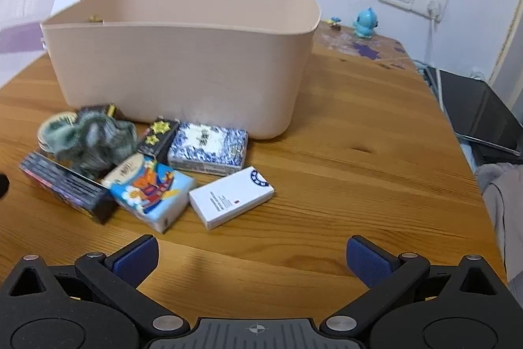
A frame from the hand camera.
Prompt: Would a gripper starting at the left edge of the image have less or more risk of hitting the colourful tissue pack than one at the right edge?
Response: more

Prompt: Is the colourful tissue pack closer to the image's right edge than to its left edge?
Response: no

